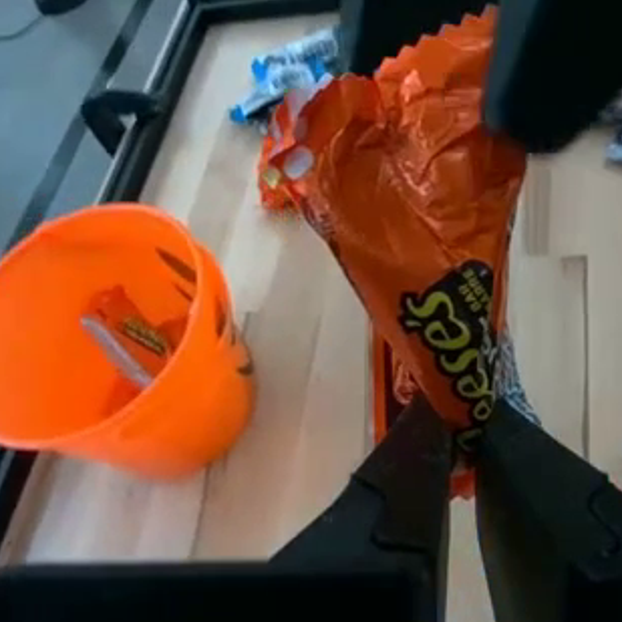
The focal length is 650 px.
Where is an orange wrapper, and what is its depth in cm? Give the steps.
Pixel: (451, 403)
Edges: (372, 77), (443, 420)
Size in pixels = sqrt((443 - 372)^2 + (420 - 77)^2) = 350 px
Actual size: about 4.9 cm
Distance = focal length * actual size / size in pixels = 650 * 4.9 / 350 = 9.1 cm
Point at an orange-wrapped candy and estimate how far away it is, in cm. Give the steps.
Pixel: (427, 206)
Edges: (373, 76), (439, 413)
Size in pixels = sqrt((439 - 373)^2 + (413 - 76)^2) = 343 px
Actual size: about 4.8 cm
Distance = focal length * actual size / size in pixels = 650 * 4.8 / 343 = 9.1 cm
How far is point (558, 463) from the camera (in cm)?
8.0
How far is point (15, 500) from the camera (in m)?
0.42
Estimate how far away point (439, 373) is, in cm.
9.1
